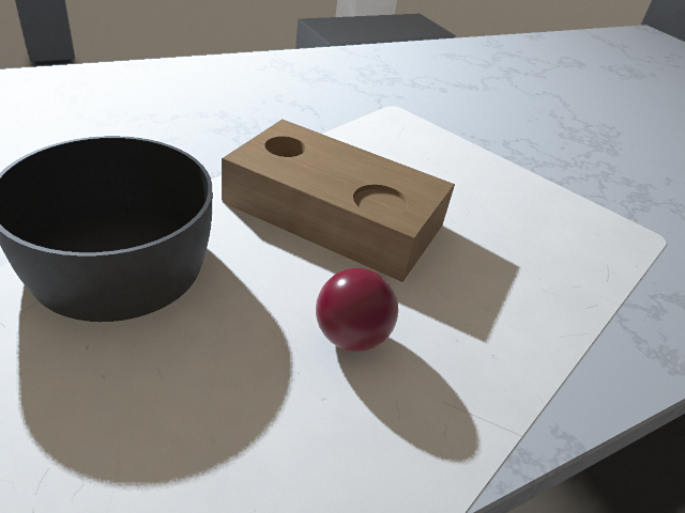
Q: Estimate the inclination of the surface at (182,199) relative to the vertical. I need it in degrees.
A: 10 degrees.
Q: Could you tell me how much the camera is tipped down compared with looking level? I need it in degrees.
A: 40 degrees.
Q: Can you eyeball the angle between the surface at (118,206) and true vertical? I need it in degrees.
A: 17 degrees.
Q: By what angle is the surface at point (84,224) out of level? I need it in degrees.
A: 1 degree.
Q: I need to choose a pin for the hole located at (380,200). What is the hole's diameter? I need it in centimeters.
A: 4.5 centimeters.
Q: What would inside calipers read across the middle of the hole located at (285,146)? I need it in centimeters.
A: 3.7 centimeters.
